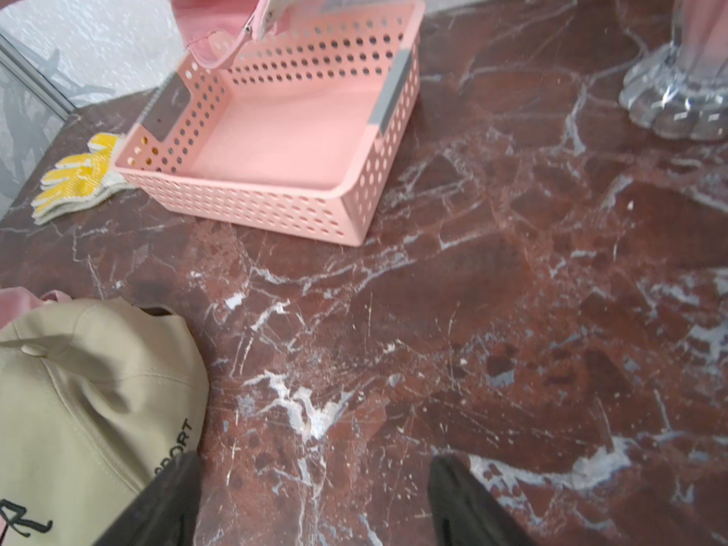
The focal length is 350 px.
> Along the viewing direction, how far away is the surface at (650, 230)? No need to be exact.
27 centimeters.
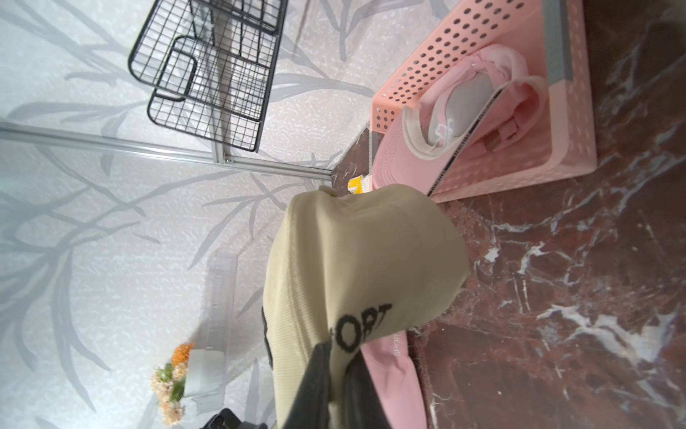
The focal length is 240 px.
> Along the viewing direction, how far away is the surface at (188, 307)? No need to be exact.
69 centimeters.
